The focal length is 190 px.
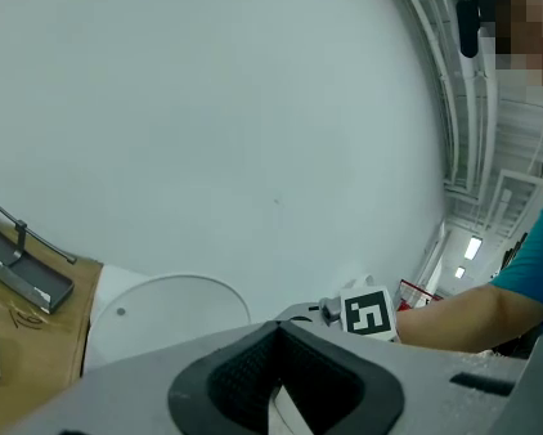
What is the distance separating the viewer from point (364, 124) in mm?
825

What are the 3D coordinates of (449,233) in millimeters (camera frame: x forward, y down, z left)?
(2604, 242, -3037)

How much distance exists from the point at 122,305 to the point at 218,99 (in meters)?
0.522

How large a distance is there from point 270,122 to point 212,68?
22.9cm

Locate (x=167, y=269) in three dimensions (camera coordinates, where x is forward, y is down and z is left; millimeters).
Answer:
(523, 152, 306)

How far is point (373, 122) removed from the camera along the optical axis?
86.1cm

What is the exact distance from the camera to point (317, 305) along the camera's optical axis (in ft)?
0.897

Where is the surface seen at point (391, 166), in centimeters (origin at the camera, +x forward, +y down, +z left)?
(106.7, -32.0, -73.7)

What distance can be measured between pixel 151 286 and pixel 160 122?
37.7 cm

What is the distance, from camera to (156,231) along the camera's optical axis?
1.578 feet

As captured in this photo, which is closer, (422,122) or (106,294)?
(106,294)

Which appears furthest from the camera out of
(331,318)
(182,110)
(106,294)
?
(182,110)

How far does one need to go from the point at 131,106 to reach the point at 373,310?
0.609 m

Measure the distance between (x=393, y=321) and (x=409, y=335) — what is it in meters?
0.102

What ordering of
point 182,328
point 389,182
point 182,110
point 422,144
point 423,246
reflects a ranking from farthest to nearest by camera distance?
point 423,246 → point 422,144 → point 389,182 → point 182,110 → point 182,328

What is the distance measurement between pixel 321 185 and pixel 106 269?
0.744 meters

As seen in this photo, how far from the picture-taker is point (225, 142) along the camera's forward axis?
52.1cm

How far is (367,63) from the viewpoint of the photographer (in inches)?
28.98

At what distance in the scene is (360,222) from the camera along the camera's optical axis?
102.4 centimetres

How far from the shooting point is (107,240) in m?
0.413

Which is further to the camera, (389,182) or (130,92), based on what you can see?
(389,182)

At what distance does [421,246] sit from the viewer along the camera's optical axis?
6.643 ft

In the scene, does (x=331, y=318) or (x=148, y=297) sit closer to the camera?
(x=331, y=318)
